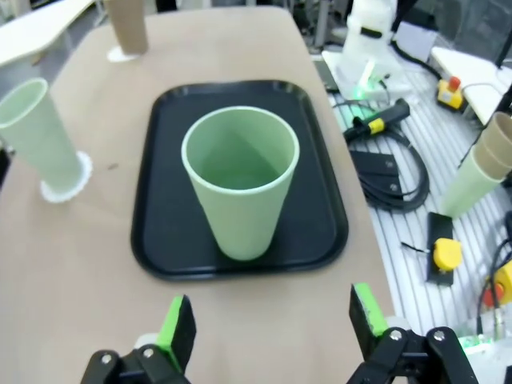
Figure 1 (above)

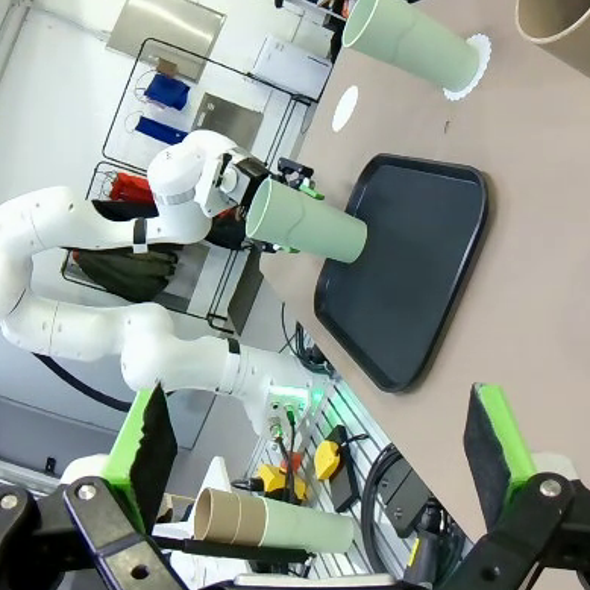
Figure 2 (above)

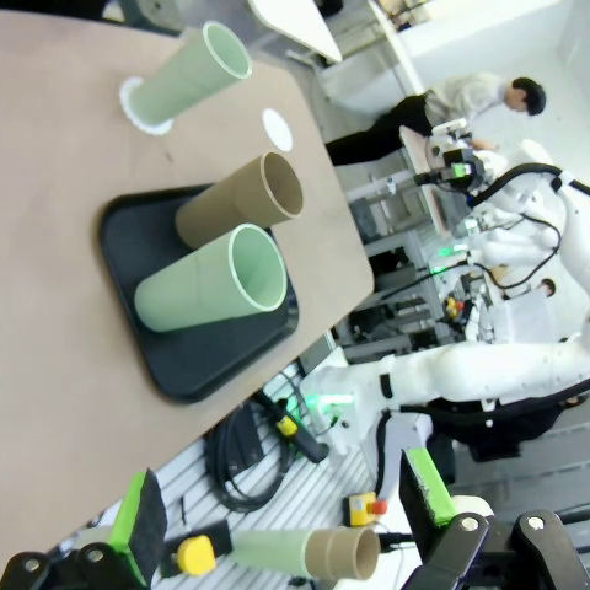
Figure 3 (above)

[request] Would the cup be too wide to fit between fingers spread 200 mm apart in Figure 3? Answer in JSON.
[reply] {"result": false}
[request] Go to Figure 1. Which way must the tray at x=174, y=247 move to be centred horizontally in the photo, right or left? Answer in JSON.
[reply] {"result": "right"}
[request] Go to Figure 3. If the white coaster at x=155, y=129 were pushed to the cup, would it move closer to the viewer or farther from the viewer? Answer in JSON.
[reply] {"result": "closer"}
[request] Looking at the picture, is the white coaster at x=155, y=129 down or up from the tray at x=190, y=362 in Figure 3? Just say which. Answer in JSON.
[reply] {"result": "up"}
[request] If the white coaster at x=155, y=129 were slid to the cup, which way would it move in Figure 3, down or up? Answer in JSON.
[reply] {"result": "down"}
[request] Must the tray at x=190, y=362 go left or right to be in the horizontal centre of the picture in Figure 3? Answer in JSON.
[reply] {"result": "right"}
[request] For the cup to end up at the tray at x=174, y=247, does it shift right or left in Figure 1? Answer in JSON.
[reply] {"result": "left"}
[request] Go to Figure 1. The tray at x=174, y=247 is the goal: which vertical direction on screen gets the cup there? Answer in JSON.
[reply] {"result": "down"}
